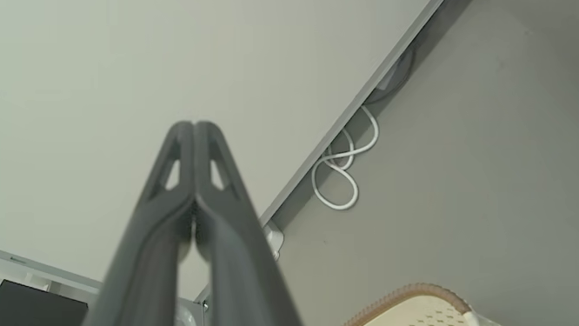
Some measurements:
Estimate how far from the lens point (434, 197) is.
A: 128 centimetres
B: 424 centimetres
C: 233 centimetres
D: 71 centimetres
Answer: D
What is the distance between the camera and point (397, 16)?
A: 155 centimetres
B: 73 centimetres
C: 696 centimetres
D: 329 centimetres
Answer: B
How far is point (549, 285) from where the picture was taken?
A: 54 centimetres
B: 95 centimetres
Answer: A
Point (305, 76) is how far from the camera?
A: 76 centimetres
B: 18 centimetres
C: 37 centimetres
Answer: A
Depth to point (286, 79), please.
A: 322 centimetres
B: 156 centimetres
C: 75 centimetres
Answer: C
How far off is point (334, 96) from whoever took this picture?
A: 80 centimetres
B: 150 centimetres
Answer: A
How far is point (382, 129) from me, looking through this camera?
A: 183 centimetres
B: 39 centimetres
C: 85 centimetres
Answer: C
